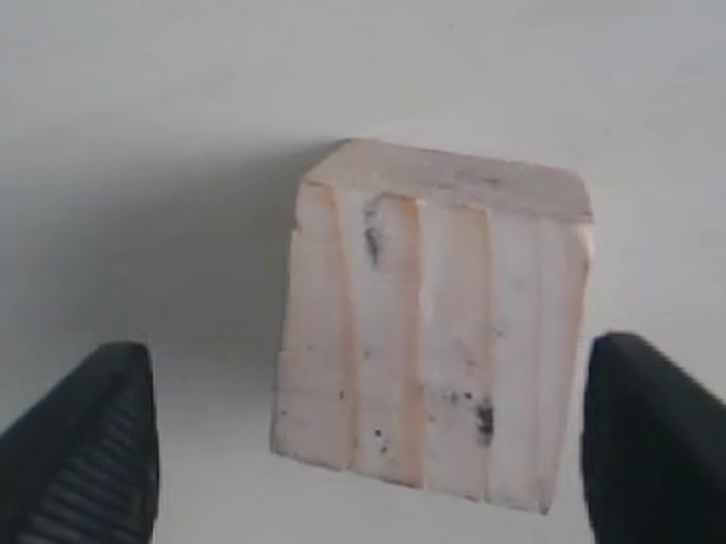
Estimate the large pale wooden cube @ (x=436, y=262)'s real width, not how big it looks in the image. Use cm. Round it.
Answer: Roughly 5 cm
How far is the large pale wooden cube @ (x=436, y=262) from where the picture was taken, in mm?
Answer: Roughly 159 mm
